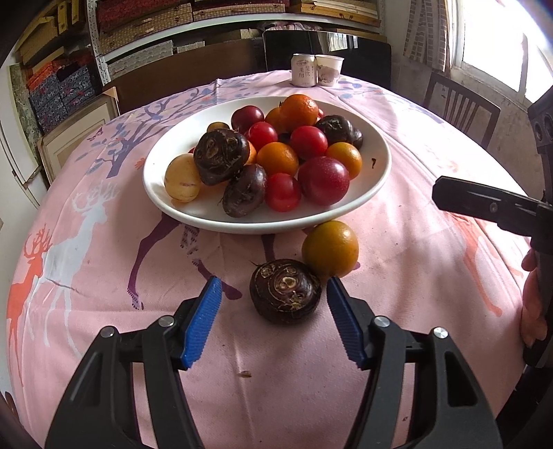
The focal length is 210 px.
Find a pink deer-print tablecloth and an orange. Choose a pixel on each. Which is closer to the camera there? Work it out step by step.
Pink deer-print tablecloth: at (104, 242), depth ≈ 16.7 cm
Orange: at (330, 249), depth ≈ 11.8 cm
Comparison: 11.8 < 16.7
Closer: orange
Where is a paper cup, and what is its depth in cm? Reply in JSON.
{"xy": [328, 69], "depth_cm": 41.4}
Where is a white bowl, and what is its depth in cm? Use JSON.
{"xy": [375, 187], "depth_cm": 14.2}
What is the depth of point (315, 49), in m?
1.85
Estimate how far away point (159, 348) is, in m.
0.06
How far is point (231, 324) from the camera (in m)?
0.12
